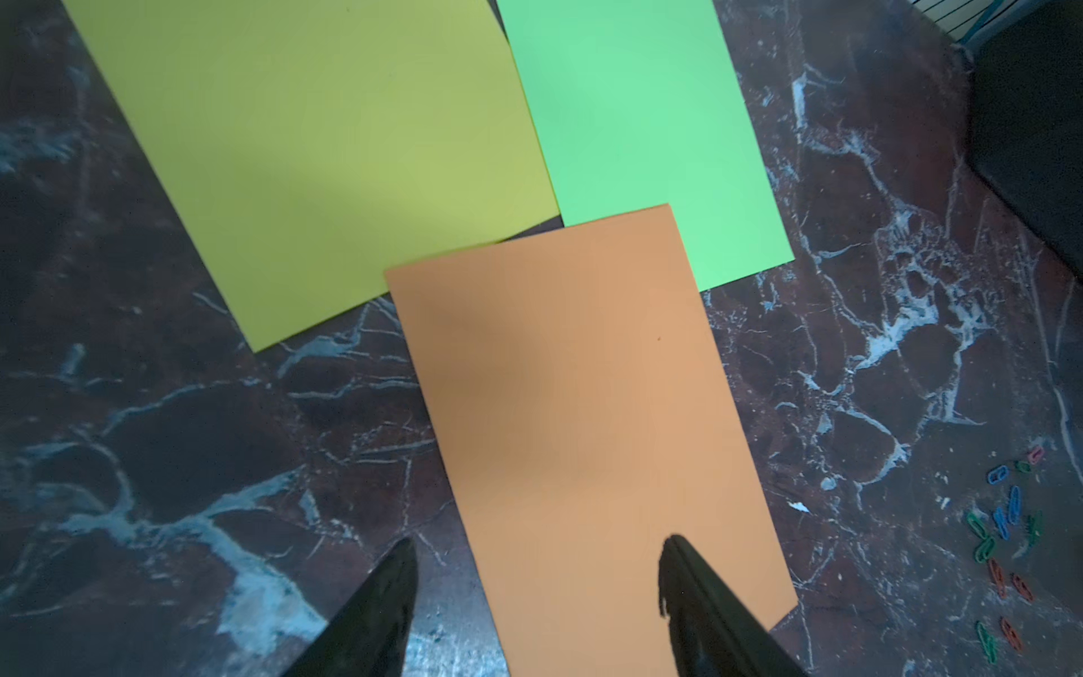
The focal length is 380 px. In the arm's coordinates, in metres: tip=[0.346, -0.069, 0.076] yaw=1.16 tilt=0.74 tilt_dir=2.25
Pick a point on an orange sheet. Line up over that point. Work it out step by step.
Orange sheet: pixel (566, 354)
Spot straight below the gripper: (480, 499)
Error right in the image: about 0.037 m
Error up in the image: about 0.056 m
Image right, in the arm's axes = (cos(yaw), sin(yaw)) = (cos(1.16), sin(1.16)) = (0.399, 0.917)
Image up, in the arm's axes = (-sin(yaw), cos(yaw)) = (-0.917, 0.399)
Move = error right * image right + error up * image up = 0.037 * (0.399, 0.917) + 0.056 * (-0.917, 0.399) = (-0.037, 0.056) m
Goal = tip + move = (0.346, -0.069) + (-0.037, 0.056) = (0.309, -0.013) m
Distance to move = sqrt((-0.037)^2 + 0.056^2) = 0.067 m
Lined up before the move (within 0.02 m)? 0.067 >= 0.02, so no
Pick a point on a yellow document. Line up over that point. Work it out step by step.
Yellow document: pixel (333, 125)
Spot straight below the gripper: (480, 499)
Error right in the image: about -0.064 m
Error up in the image: about 0.136 m
Image right, in the arm's axes = (cos(yaw), sin(yaw)) = (cos(1.16), sin(1.16)) = (0.399, 0.917)
Image up, in the arm's axes = (-sin(yaw), cos(yaw)) = (-0.917, 0.399)
Move = error right * image right + error up * image up = -0.064 * (0.399, 0.917) + 0.136 * (-0.917, 0.399) = (-0.150, -0.004) m
Goal = tip + move = (0.346, -0.069) + (-0.150, -0.004) = (0.196, -0.073) m
Distance to move = sqrt((-0.150)^2 + (-0.004)^2) = 0.150 m
Lined up before the move (within 0.02 m)? 0.150 >= 0.02, so no
